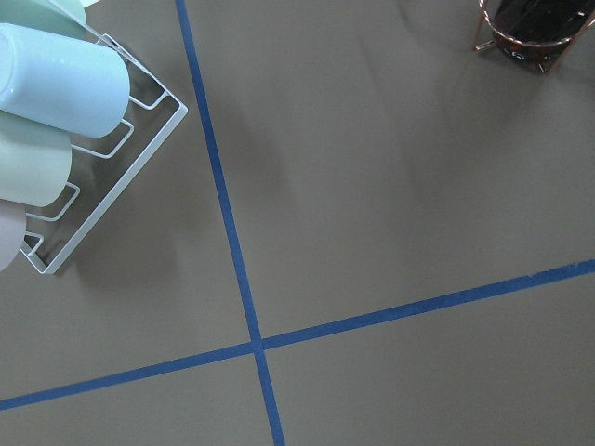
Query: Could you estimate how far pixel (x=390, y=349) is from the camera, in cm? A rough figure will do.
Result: The camera sees pixel (x=390, y=349) at a depth of 36 cm.
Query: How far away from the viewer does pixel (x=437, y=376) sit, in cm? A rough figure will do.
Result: Relative to the camera, pixel (x=437, y=376) sits at a depth of 35 cm.
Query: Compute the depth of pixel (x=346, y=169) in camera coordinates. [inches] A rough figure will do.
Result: In camera coordinates, pixel (x=346, y=169) has a depth of 15 in.
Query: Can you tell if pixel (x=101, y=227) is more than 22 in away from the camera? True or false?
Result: false
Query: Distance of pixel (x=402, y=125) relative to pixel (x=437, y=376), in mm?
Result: A string stretched from pixel (x=437, y=376) to pixel (x=402, y=125) would measure 212 mm.
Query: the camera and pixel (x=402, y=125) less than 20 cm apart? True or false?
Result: false
